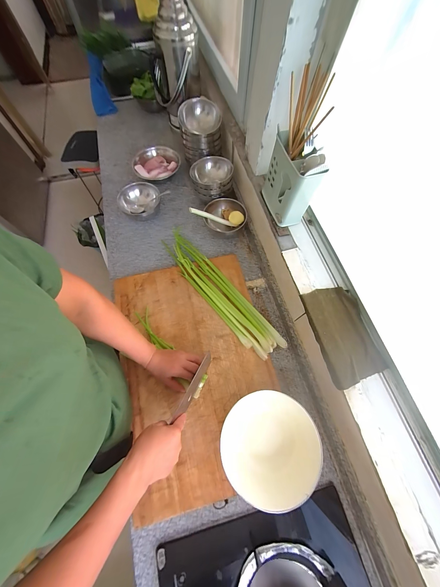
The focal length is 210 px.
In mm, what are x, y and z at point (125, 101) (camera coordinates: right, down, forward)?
(-477, -968, 1079)

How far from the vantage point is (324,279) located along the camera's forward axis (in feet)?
1.72

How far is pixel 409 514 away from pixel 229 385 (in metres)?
0.38

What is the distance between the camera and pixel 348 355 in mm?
456

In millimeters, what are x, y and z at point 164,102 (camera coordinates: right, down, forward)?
(-220, -761, 855)

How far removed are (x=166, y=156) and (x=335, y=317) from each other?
2.900ft

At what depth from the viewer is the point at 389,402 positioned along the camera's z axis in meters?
0.43

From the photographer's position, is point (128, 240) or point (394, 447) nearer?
point (394, 447)

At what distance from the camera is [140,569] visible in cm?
44.1

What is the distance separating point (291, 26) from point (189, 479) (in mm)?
918

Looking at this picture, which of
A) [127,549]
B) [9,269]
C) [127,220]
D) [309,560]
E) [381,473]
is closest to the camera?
[9,269]

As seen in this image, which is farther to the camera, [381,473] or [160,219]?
[160,219]

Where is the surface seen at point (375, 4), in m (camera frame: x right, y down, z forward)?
(0.236, -0.439, 0.326)

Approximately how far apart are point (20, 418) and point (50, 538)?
0.894ft

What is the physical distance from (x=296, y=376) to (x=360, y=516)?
0.30m

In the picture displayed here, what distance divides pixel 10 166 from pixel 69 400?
6.368ft

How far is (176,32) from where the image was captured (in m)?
0.70

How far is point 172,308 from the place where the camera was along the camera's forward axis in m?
0.63

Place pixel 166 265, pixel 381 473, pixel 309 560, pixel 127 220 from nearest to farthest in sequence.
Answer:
pixel 381 473
pixel 309 560
pixel 166 265
pixel 127 220

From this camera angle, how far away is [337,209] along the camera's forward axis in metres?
0.61

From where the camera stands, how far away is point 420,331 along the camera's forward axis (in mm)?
631

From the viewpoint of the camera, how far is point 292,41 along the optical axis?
40.7 cm
